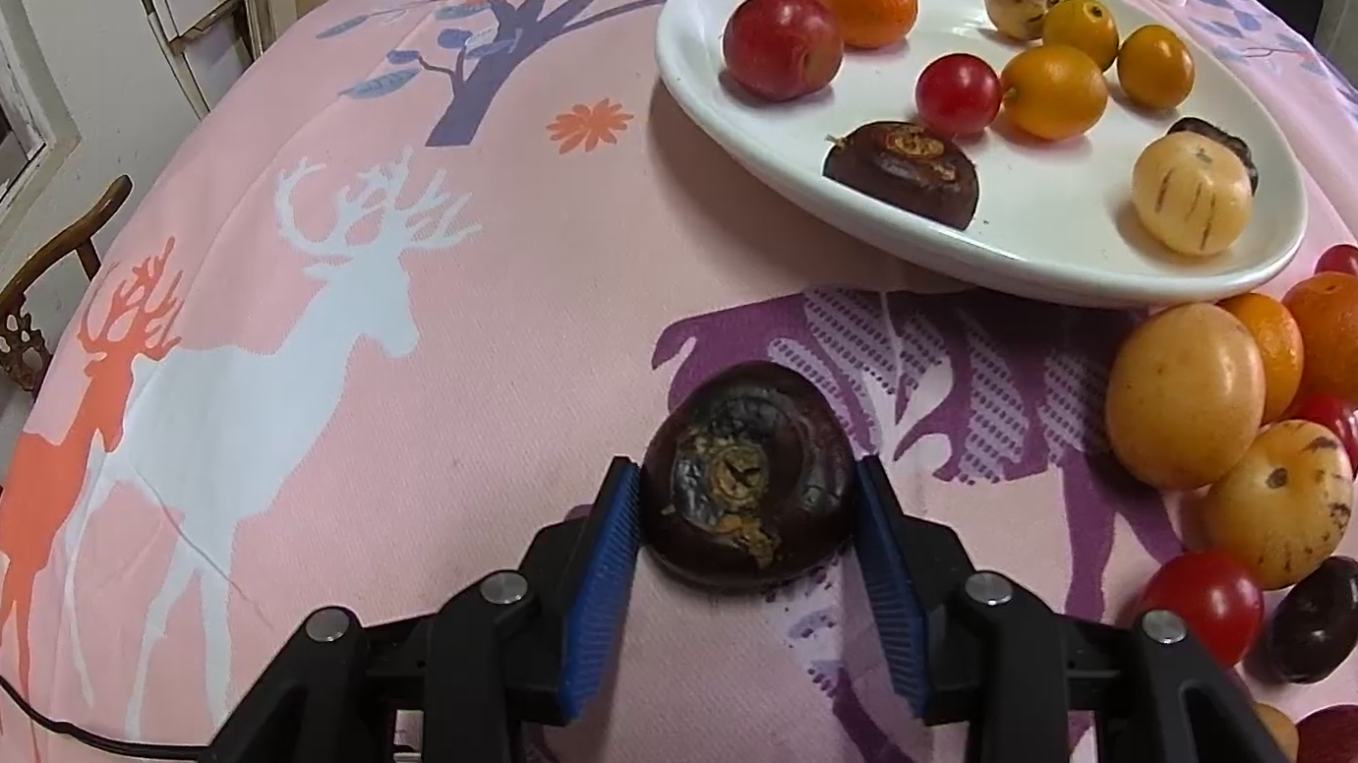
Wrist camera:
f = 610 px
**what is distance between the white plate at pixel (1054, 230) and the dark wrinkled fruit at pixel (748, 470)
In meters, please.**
0.120 m

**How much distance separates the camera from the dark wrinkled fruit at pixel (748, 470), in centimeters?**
11.0 cm

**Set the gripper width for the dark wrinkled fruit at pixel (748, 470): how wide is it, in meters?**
0.040 m

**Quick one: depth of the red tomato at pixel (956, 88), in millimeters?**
175 mm

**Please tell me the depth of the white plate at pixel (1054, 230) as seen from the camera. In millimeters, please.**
163 mm

